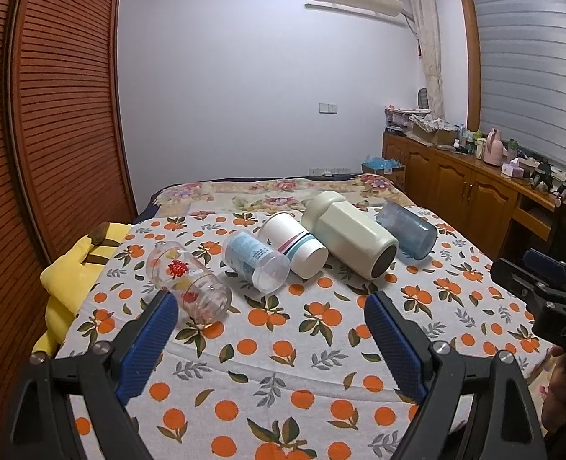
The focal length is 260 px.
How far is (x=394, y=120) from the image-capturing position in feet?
6.85

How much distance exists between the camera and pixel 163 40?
1.55 m

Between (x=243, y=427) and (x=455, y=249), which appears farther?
(x=455, y=249)

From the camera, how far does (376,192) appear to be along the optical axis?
1.38 m

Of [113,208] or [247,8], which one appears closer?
[113,208]

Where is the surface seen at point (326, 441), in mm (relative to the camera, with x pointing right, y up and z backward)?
(38, -173, -155)

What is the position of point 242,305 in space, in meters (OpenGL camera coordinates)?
(-0.048, -0.091, -0.301)

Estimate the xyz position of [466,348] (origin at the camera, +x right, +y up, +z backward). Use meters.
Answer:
(0.218, -0.141, -0.221)

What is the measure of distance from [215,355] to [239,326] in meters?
0.05

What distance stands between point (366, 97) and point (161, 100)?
185.9cm

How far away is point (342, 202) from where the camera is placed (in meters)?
0.38

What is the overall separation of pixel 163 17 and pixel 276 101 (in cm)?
131.9

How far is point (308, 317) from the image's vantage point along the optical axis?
0.937ft

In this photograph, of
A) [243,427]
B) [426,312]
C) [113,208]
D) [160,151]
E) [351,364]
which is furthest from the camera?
[160,151]

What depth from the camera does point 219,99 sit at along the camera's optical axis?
1.92 meters

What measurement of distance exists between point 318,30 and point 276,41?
39.9 cm

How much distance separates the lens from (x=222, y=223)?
48.8cm

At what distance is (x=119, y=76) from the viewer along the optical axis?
5.290 feet

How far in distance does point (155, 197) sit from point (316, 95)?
5.239ft

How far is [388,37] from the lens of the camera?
5.984 feet

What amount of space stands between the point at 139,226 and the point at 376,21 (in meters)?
2.64

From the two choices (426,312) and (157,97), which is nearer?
(426,312)

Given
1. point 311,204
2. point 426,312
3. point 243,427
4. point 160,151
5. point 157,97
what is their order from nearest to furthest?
point 243,427 → point 426,312 → point 311,204 → point 157,97 → point 160,151
